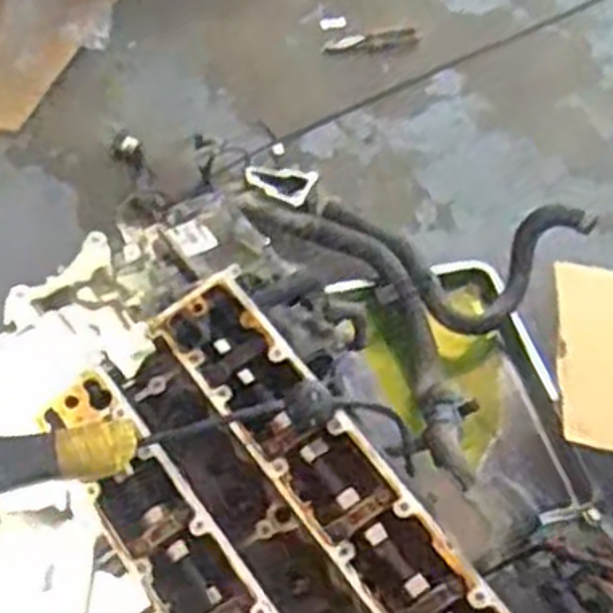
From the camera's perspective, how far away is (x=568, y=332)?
1.618 meters

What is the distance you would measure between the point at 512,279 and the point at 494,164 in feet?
1.071

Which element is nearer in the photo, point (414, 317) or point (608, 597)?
point (608, 597)

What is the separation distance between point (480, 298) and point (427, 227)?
224 mm

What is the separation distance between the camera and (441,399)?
156.7cm

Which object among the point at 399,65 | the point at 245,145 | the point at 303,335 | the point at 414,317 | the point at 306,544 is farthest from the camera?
the point at 399,65

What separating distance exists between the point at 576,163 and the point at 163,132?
0.828 metres

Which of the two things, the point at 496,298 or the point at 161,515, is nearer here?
the point at 161,515

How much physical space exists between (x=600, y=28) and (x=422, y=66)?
456 millimetres

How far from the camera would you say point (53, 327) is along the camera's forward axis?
1.250 m

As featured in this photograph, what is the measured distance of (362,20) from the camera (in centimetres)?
237.2

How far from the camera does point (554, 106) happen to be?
7.209 feet

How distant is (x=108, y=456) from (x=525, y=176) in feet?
4.761

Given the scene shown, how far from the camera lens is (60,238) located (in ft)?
6.271

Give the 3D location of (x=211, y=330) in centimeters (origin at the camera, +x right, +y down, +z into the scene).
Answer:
(-9.1, 2.3, 96.4)

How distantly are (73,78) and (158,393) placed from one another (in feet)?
4.132

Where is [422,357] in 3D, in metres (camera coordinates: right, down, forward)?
(0.196, 0.092, 1.786)

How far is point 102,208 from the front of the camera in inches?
77.04

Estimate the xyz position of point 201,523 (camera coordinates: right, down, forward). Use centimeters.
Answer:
(-9.1, 19.1, 87.2)

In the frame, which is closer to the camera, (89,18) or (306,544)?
(306,544)

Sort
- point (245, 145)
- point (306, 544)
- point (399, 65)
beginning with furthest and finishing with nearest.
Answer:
point (399, 65)
point (245, 145)
point (306, 544)

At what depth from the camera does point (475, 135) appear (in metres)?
2.161

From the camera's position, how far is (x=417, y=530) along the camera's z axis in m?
0.851
